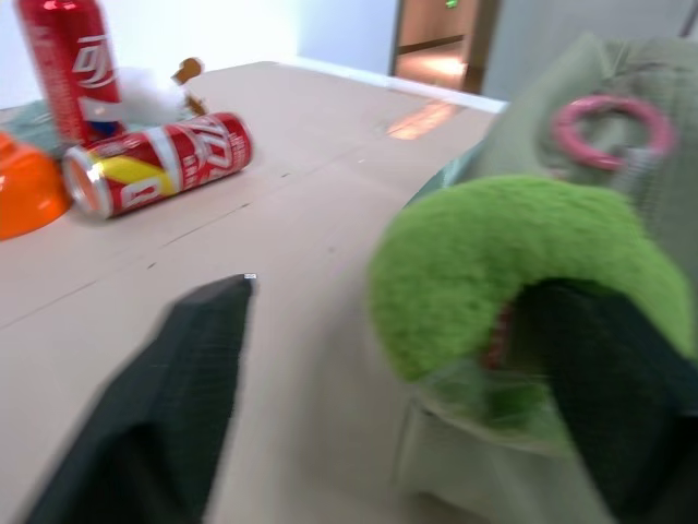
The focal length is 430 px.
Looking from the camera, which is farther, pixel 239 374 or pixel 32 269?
pixel 32 269

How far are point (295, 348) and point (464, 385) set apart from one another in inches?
5.78

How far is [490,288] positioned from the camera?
0.08 metres

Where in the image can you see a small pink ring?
(609, 126)

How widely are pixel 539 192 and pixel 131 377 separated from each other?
0.08 m

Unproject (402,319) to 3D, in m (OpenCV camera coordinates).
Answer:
(0.011, 0.011, 0.087)

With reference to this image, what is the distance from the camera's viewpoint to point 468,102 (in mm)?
698

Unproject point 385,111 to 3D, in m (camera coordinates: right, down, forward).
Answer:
(0.051, -0.213, 0.609)

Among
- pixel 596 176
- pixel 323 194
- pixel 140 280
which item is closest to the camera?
pixel 596 176

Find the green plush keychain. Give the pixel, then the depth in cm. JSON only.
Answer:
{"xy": [512, 277], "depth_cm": 8.4}

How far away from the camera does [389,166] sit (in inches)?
17.48

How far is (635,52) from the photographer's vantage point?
0.453ft

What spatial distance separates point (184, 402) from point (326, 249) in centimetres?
24.9

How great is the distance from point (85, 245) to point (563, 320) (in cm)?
30.6

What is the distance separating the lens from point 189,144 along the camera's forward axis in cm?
33.8

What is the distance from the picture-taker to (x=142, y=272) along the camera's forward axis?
0.27 m

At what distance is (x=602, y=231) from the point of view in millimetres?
85

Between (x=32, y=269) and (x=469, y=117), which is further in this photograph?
(x=469, y=117)

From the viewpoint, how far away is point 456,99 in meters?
0.70
